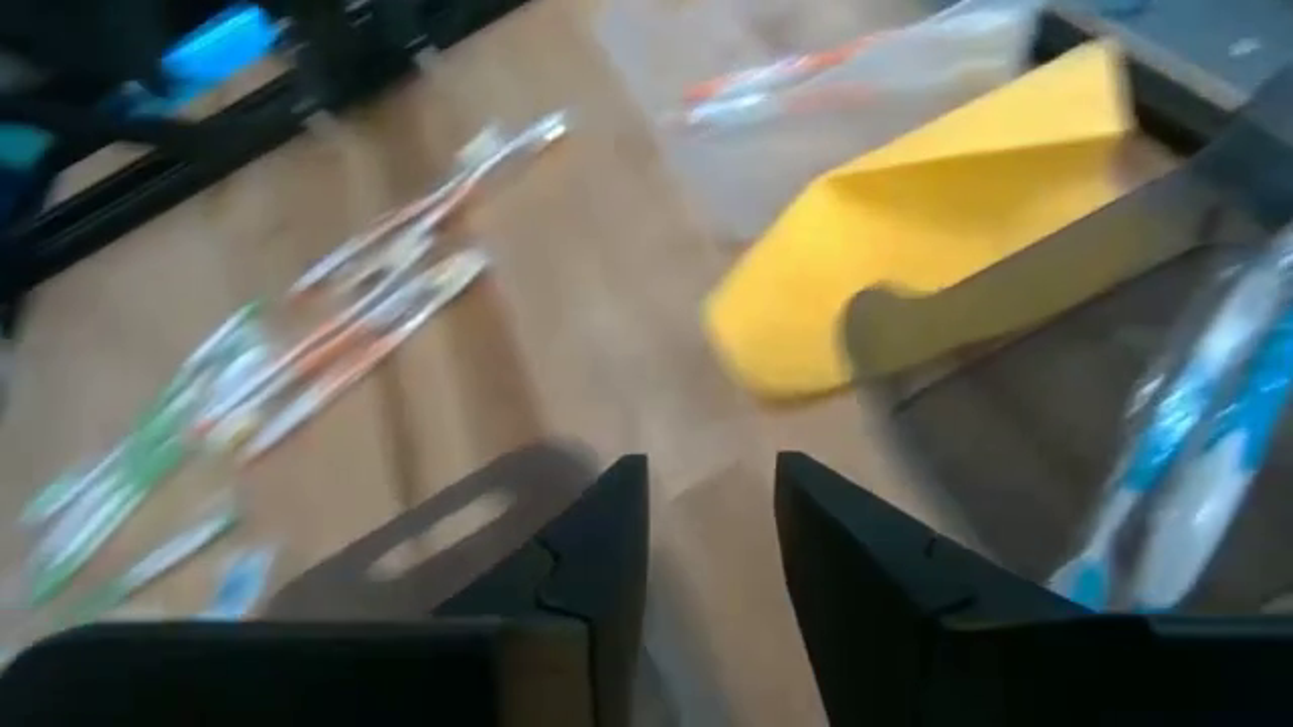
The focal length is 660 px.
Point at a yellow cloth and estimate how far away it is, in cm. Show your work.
Location: (940, 202)
Edges: (722, 356), (1120, 82)
Size in the image = √((1120 - 722)² + (356 - 82)²) = 483 px
Physical size ≈ 20.7 cm
Depth = focal length · physical size / size in the image = 660 · 20.7 / 483 = 28.3 cm
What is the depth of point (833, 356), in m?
0.291
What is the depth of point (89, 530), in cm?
38.8
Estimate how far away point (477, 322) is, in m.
0.384
